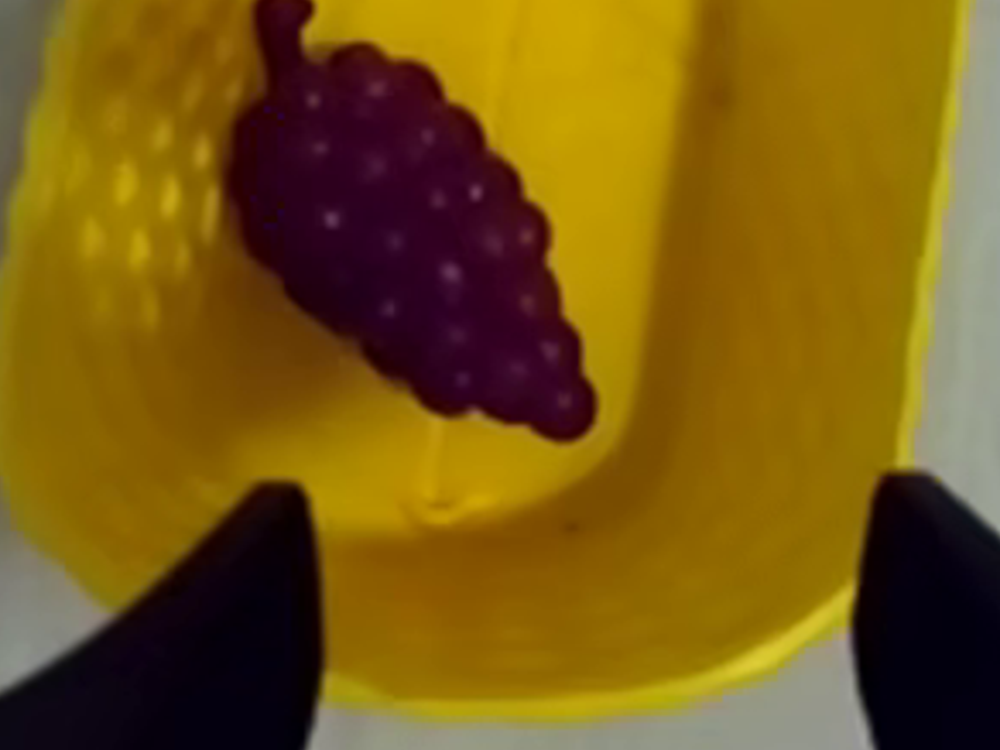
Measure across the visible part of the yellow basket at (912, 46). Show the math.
True span ≈ 19.0 cm
Edge pixels: (36, 100), (937, 256)
Apparent span = √((937 − 36)² + (256 − 100)²) = 914 px
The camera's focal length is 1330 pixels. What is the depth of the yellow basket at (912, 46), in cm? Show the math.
Depth = focal length × true span / apparent span = 1330 × 19.0 / 914 = 27.6 cm
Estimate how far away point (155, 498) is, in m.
0.304
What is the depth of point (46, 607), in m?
0.362
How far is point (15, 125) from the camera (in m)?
0.375
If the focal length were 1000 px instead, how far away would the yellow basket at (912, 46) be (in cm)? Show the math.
Depth = focal length × true span / apparent span = 1000 × 19.0 / 914 = 20.8 cm
